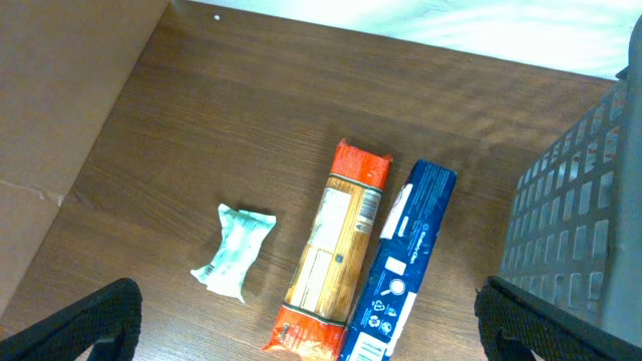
Q: How much distance separates the camera from pixel (393, 265)?
A: 37.9 centimeters
Q: Is pixel (218, 185) nearer to the point the photo was taken from than pixel (536, 239)? Answer yes or no.
A: no
Q: For this image, is the camera closer to pixel (582, 226) or not, when compared with pixel (291, 271)? Answer yes or no.
A: yes
